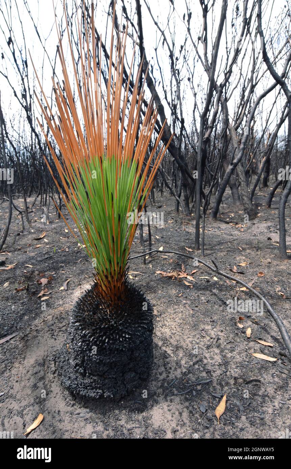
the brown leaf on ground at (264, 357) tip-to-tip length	10.4 centimeters.
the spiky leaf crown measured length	86.3 centimeters.
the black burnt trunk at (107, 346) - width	30.6 centimeters.
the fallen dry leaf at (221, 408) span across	2.7 centimeters.
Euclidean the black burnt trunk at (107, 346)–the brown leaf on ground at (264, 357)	66.5 centimeters.
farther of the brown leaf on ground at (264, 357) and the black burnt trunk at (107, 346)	The brown leaf on ground.
